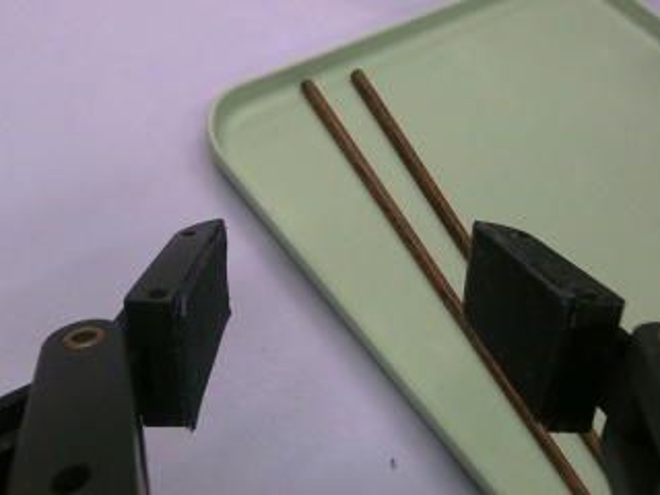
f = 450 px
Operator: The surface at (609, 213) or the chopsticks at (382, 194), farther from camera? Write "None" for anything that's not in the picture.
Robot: surface at (609, 213)
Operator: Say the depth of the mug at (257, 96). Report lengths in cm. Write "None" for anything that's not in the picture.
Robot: None
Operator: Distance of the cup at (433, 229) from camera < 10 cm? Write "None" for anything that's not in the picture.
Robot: None
